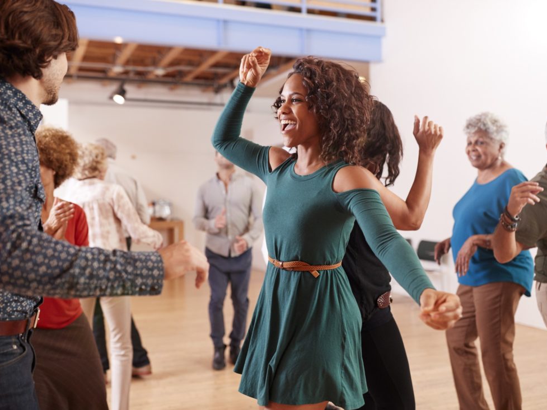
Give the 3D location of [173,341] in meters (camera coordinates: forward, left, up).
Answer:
(5.31, 0.94, -1.29)

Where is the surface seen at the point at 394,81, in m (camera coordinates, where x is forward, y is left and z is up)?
(6.76, -1.44, 1.48)

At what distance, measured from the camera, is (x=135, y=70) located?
10825mm

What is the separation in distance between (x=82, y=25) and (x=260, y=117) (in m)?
6.55

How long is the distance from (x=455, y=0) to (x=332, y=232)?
4.85 metres

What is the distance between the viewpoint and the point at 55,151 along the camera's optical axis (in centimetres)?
259

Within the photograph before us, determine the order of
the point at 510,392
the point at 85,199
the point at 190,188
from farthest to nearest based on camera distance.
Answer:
the point at 190,188
the point at 85,199
the point at 510,392

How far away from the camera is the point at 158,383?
4102 millimetres

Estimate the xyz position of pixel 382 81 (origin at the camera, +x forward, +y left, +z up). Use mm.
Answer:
(7239, -1393, 1580)

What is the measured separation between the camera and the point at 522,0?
17.3ft

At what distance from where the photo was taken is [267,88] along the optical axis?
10.1 metres

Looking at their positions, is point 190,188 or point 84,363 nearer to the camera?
point 84,363

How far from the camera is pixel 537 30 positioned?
507cm

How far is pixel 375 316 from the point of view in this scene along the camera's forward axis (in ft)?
7.00

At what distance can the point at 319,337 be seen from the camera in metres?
1.64

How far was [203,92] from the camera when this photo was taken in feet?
41.5

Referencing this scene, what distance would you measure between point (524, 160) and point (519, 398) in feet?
10.3

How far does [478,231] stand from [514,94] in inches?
118

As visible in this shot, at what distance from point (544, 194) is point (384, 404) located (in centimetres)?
121

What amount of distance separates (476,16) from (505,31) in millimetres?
339

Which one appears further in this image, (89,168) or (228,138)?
(89,168)

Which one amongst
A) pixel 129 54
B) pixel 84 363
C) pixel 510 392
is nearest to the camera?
pixel 84 363

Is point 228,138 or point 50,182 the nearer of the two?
point 228,138
